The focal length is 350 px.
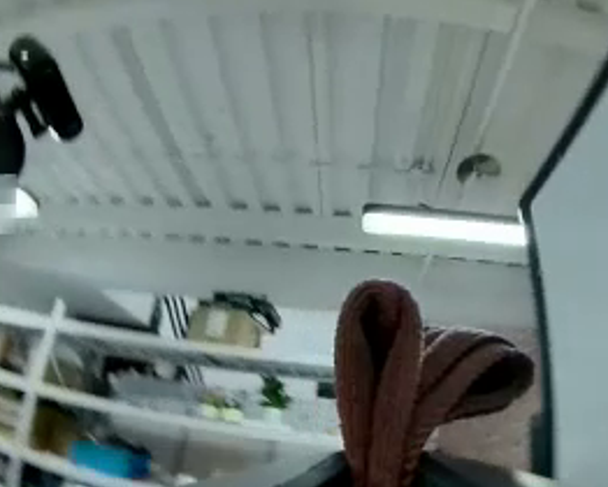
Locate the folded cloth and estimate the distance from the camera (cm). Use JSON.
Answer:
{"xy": [374, 467], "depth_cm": 8.6}

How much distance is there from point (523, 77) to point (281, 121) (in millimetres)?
1232

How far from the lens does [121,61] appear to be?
1688 millimetres

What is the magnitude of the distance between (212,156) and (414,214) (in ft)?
4.312

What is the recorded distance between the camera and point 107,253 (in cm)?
307.5

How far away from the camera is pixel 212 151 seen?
2.202 meters

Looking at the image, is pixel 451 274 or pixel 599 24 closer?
pixel 599 24

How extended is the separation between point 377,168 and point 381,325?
2.055m

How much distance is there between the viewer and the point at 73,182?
265.0 centimetres

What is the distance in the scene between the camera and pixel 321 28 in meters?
1.419

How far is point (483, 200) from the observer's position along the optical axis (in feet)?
6.642

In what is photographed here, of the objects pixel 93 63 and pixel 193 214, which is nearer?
pixel 93 63

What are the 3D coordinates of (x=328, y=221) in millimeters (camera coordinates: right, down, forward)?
(181, -170, 2687)

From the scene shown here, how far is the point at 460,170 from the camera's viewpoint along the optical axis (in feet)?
6.189

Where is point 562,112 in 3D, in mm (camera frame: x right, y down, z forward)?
(1214, -684, 1381)

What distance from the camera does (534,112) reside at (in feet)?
4.707

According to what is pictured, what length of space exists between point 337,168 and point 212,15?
1.133 metres

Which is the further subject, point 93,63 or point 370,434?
point 93,63
